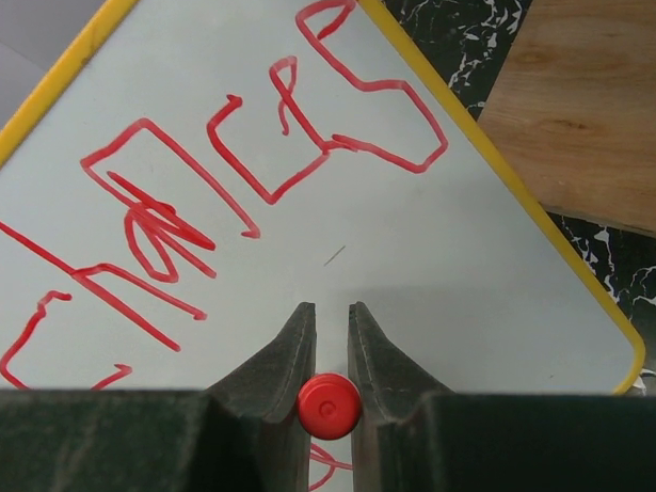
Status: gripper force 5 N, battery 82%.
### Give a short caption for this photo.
Gripper above a whiteboard with red writing

### Which one is farther, camera-wise: the surface at (331, 229) or the surface at (649, 329)?
the surface at (649, 329)

### Not the pixel distance, the real one: how far is the marker at (329, 406) from the wooden board at (653, 110)?
30.2 centimeters

### does the surface at (501, 48) sit further than 80 centimeters away from the lens
Yes or no?
no

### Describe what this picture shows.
A dark gripper holds a red-ended object over a yellow-edged whiteboard with red handwriting on it, beside a wooden board on a black surface with white veins.

### For this image, is the camera closer to the wooden board at (653, 110) or not, when compared with the marker at (329, 406)? Yes or no?
no

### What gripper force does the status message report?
The reported gripper force is 5 N.

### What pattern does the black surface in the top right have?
White marble-like veins

